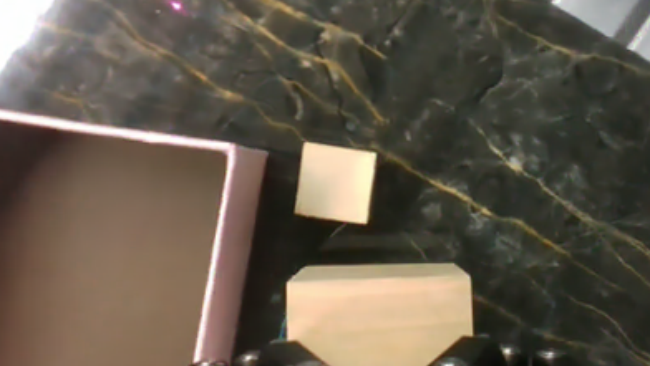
1. What is the distance between the camera and point x=509, y=30? Answer in meters.
0.329
2. What is the distance between the camera and point x=246, y=171? Answer in meters.
0.292
3. What is the distance between the camera and point x=373, y=204? Answer in meters.
0.333
4. What is the distance between the camera and point x=259, y=93? Answer in meters.
0.338
5. What is the distance between the camera and point x=561, y=217? Answer in meters.
0.326
6. What is the distance between the camera and point x=264, y=279? Answer in meters.
0.337
